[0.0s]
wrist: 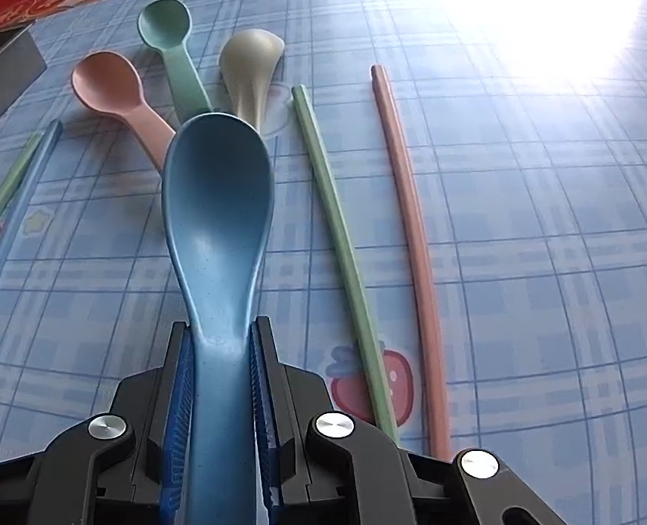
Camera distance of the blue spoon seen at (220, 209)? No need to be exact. 14 centimeters
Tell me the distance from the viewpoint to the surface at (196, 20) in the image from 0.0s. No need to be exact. 29 centimeters
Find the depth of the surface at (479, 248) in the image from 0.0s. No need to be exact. 16 centimeters
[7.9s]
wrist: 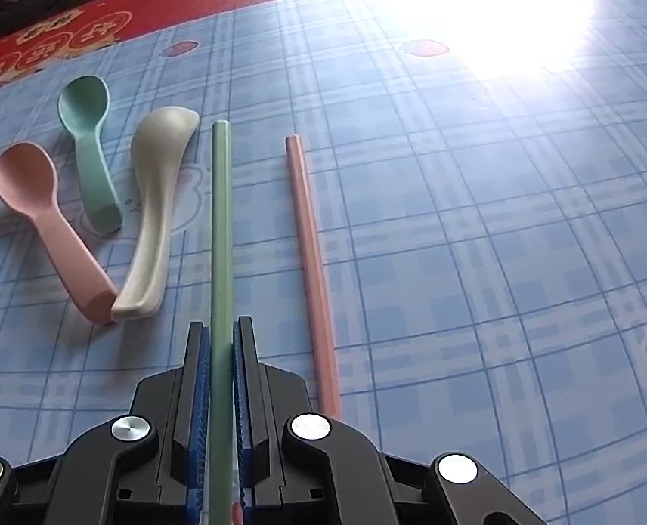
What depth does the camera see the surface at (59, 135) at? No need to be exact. 26 centimeters
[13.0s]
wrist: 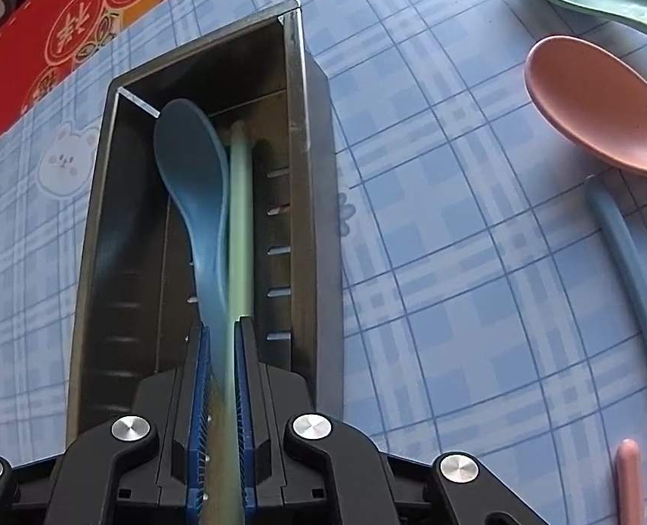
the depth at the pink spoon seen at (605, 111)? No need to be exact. 12 centimeters
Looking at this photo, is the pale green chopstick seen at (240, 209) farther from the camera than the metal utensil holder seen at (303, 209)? yes
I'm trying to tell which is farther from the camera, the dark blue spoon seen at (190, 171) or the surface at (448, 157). the dark blue spoon seen at (190, 171)
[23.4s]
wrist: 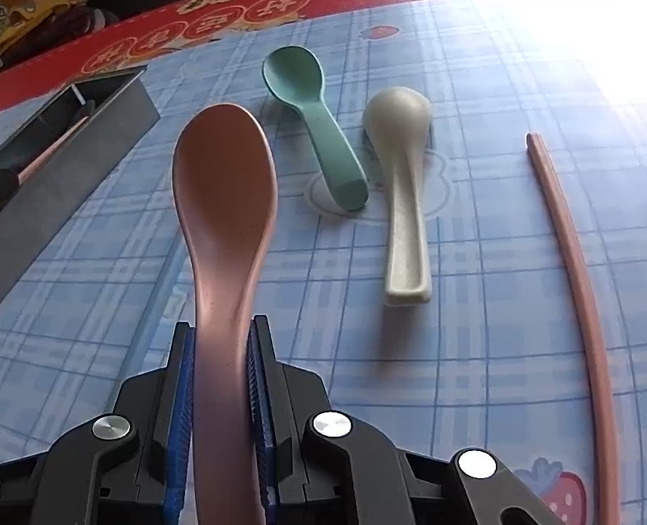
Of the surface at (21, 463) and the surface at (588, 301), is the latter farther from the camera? yes
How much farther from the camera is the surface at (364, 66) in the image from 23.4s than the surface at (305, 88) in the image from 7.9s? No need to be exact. 4 centimeters
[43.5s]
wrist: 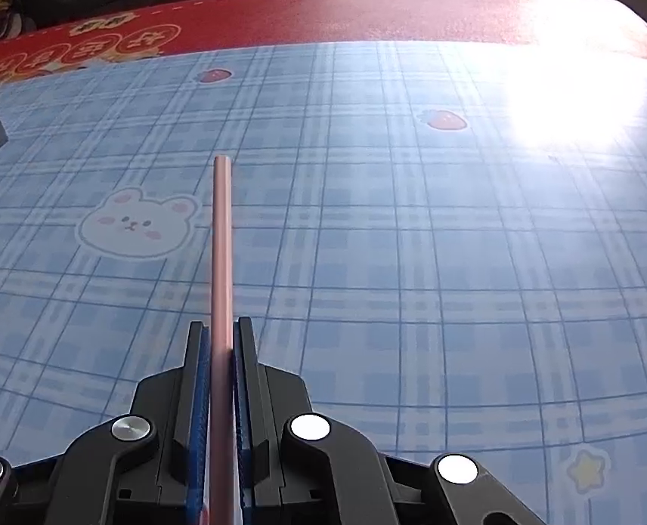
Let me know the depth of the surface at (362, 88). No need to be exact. 30 centimeters
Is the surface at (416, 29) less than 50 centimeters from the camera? yes
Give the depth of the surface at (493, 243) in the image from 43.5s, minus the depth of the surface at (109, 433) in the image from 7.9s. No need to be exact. 12 centimeters
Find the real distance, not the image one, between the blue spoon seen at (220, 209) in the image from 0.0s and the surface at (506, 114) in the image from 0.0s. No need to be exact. 14 centimeters
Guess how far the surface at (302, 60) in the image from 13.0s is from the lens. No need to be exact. 14 centimeters
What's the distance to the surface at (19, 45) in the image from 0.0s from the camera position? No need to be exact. 25 centimeters
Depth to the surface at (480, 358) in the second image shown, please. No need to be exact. 14 centimeters
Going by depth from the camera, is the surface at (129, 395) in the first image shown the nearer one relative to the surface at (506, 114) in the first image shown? yes
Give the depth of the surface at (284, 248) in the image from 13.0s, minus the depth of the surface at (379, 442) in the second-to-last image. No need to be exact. 10 centimeters
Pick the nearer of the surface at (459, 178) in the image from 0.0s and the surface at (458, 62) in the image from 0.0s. the surface at (459, 178) in the image from 0.0s
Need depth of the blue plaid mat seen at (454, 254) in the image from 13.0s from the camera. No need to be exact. 15 centimeters
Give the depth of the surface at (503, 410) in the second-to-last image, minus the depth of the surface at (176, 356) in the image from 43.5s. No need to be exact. -4 centimeters
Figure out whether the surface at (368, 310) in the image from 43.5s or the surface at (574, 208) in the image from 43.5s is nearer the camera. the surface at (368, 310) in the image from 43.5s
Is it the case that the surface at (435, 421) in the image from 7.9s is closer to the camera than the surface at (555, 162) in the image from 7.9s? yes
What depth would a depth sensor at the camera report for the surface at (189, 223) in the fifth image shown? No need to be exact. 22 centimeters
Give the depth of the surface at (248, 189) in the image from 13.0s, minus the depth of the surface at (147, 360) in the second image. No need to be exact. 3 centimeters
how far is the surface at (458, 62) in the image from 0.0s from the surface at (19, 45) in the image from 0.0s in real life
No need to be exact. 29 centimeters
